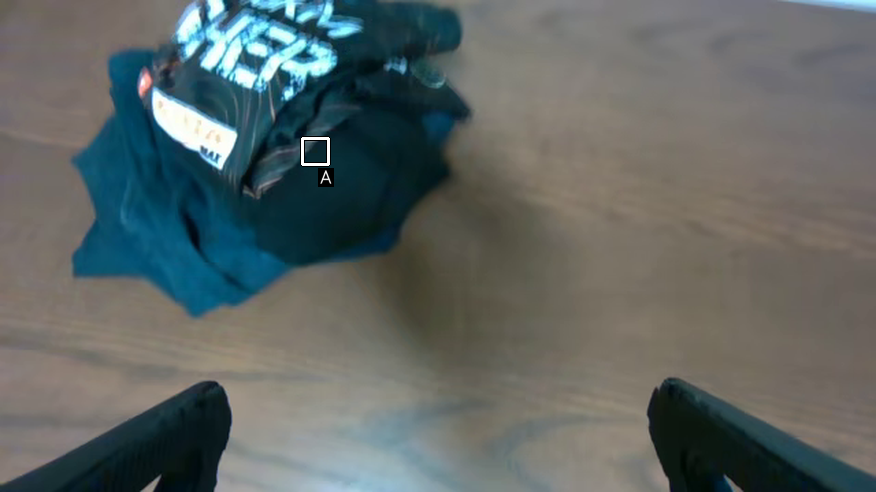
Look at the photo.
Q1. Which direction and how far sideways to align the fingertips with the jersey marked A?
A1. 0.086 m left.

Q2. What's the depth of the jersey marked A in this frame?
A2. Approximately 0.304 m.

